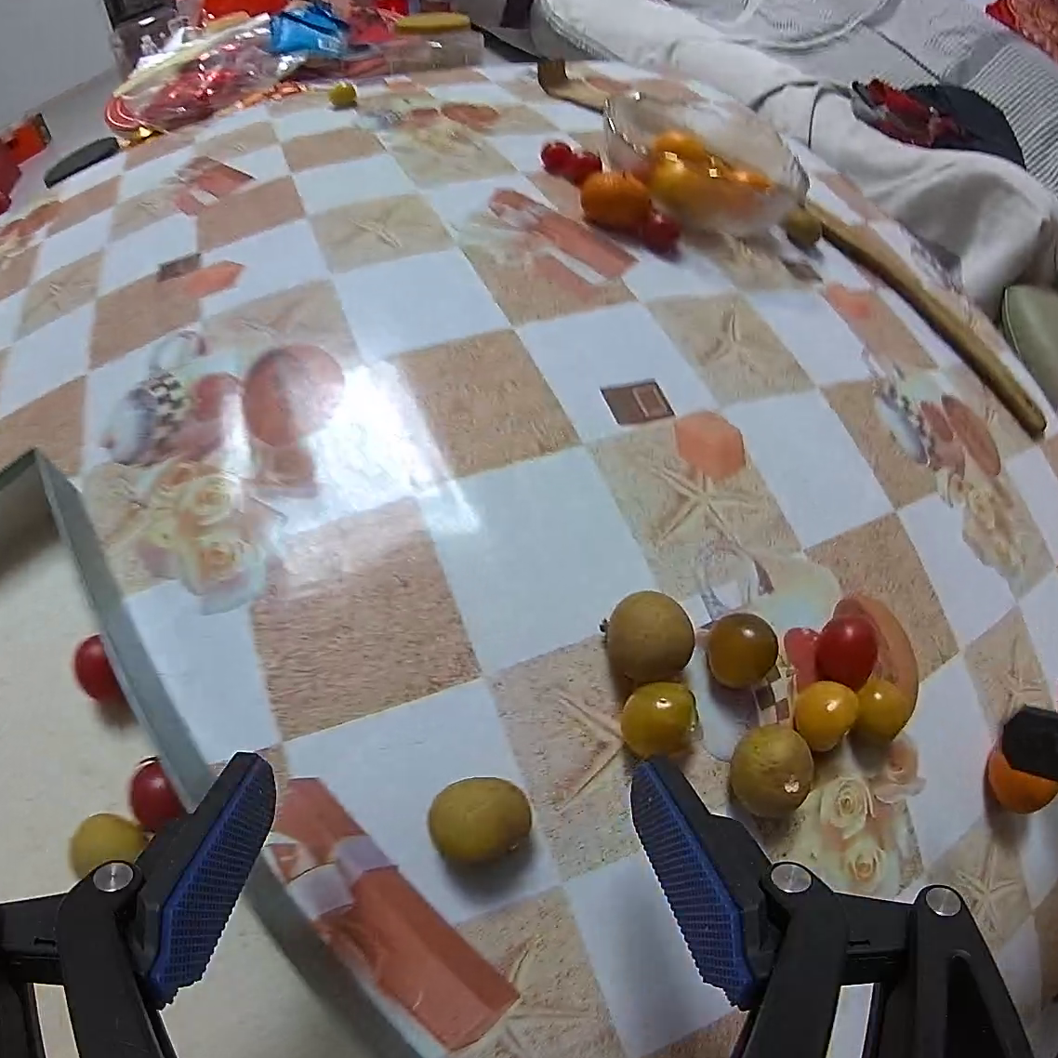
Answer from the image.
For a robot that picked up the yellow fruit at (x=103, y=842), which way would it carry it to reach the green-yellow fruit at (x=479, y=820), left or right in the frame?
Right

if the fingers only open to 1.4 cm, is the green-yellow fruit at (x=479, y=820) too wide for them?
Yep

